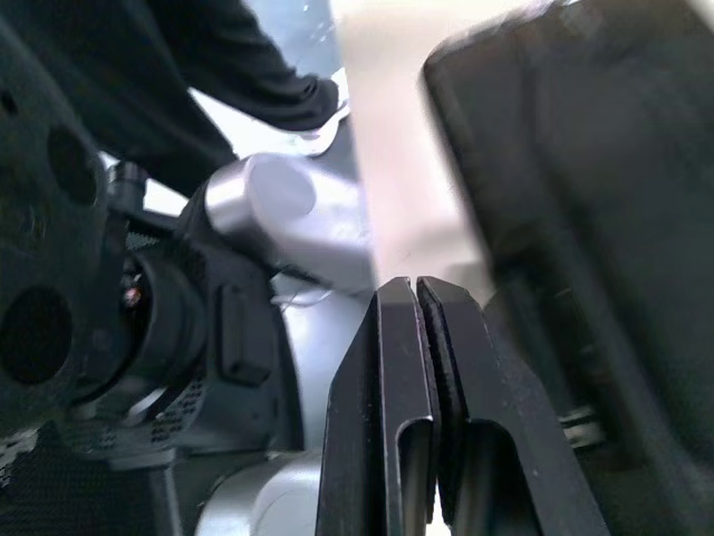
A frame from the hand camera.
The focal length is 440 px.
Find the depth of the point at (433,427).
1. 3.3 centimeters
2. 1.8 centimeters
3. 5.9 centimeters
3

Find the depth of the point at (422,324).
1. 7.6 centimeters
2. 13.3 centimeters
1

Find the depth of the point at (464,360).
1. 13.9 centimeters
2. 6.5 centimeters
2

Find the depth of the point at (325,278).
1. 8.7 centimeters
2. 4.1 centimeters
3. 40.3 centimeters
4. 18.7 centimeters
3

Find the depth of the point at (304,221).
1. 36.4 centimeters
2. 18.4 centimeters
1

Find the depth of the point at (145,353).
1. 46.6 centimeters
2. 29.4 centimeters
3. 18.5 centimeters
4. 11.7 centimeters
3

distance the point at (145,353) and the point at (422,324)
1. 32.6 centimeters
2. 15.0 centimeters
2

